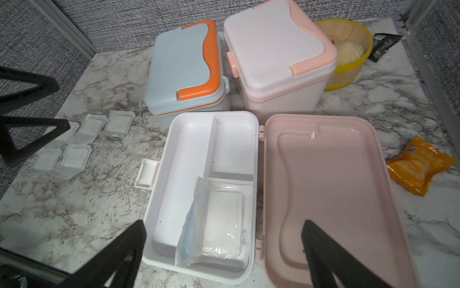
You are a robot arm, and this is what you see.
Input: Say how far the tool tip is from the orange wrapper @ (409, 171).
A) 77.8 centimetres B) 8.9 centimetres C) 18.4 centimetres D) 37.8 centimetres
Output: D
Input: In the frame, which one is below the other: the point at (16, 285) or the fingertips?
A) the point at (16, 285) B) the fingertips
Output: A
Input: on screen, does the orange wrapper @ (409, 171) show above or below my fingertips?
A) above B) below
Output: A
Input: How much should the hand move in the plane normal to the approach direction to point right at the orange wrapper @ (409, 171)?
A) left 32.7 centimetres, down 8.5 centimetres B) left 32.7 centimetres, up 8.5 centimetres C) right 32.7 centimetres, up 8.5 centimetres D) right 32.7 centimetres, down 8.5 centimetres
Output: D
